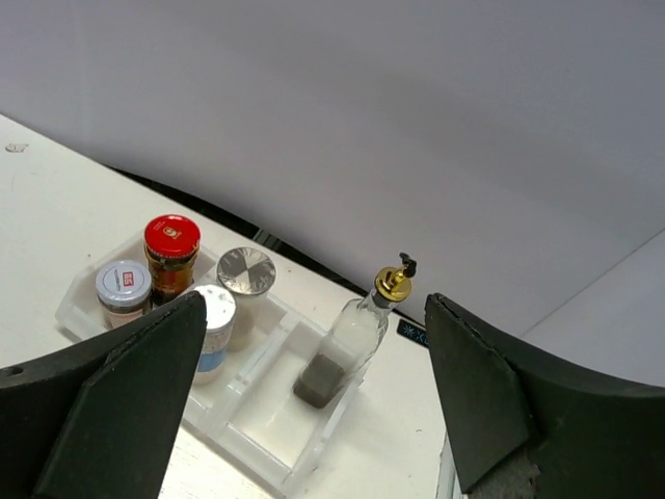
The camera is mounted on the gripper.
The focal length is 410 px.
Which of the silver-capped bottle @ (246, 270) and the spot at pixel (456, 232) is at the greater distance from the camera? Use a full sentence.
Answer: Comparing how far the silver-capped bottle @ (246, 270) and the spot at pixel (456, 232) are from the camera, the farther is the spot at pixel (456, 232).
depth of the red-capped jar @ (171, 251)
Use a full sentence.
Answer: The image puts the red-capped jar @ (171, 251) at a depth of 487 millimeters.
Compute the depth of the spot at pixel (107, 138) in camera coordinates. Use a full sentence.
Answer: The spot at pixel (107, 138) has a depth from the camera of 713 millimeters.
How far away from the viewer does the dark-bottomed bottle @ (352, 337) sit? Use a full sentence.
Answer: Seen from the camera, the dark-bottomed bottle @ (352, 337) lies at a depth of 443 millimeters.
